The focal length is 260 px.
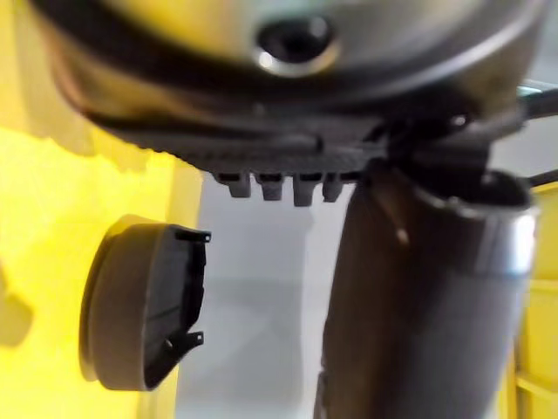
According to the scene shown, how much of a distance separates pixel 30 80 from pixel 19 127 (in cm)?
2.5

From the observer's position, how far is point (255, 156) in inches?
2.60

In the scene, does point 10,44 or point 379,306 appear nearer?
point 379,306

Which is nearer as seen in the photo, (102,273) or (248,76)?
(248,76)

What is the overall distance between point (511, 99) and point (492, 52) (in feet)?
0.04

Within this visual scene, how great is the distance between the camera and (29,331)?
14.1 cm

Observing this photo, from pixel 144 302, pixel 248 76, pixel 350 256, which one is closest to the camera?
pixel 248 76

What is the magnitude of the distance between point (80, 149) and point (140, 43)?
173mm

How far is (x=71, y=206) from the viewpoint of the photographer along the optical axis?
16.7 cm

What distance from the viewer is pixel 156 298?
257mm

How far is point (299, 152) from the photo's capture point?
0.06 meters

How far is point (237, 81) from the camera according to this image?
0.04m

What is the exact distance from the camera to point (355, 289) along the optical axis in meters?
0.06

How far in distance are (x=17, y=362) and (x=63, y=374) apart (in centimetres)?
4.6

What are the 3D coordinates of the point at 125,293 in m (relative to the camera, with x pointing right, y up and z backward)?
(-0.115, -0.048, -0.184)

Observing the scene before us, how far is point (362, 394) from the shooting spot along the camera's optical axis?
0.210 ft

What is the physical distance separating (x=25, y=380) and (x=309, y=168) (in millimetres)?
191

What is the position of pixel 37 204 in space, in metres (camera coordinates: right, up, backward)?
(-0.137, 0.011, -0.141)

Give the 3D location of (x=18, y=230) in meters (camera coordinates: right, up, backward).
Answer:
(-0.136, -0.003, -0.130)

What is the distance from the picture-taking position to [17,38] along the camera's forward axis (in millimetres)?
119

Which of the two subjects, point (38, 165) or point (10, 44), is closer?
point (10, 44)

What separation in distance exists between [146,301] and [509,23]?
0.21 m

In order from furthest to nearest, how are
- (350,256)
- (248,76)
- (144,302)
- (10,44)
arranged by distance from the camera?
(144,302), (10,44), (350,256), (248,76)
